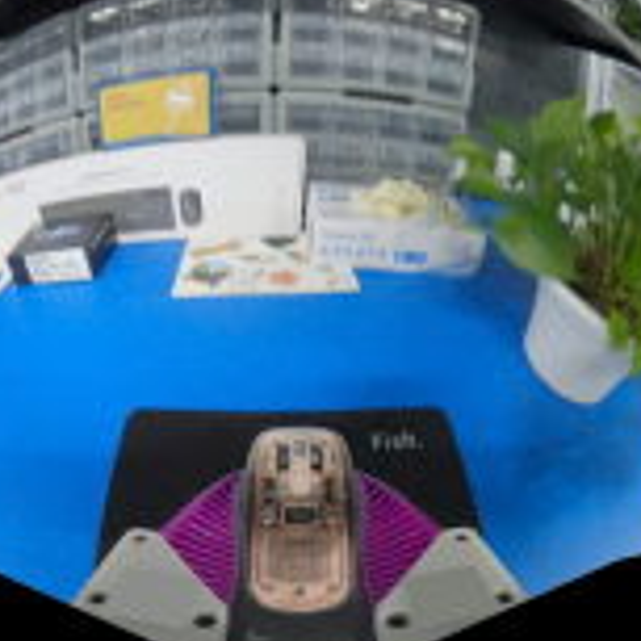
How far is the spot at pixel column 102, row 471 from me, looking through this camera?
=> 22.0 centimeters
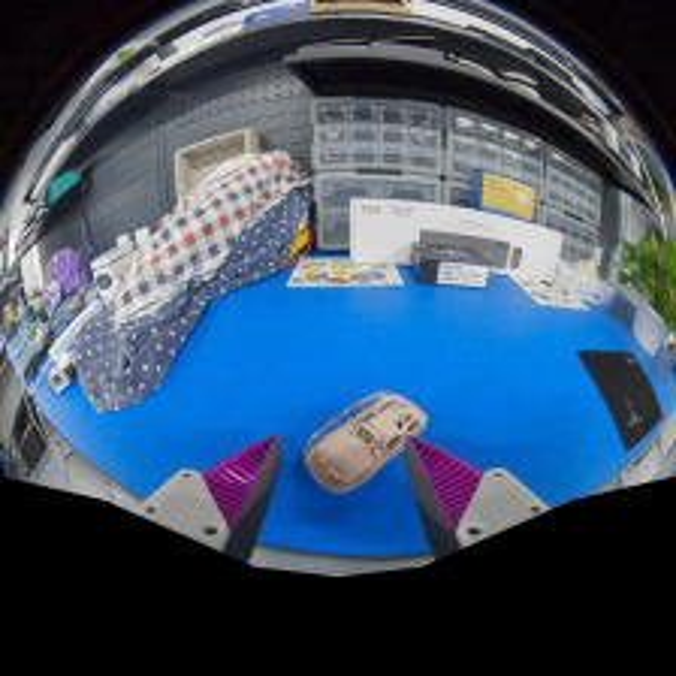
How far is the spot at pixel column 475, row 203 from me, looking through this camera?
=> 46.1 centimeters
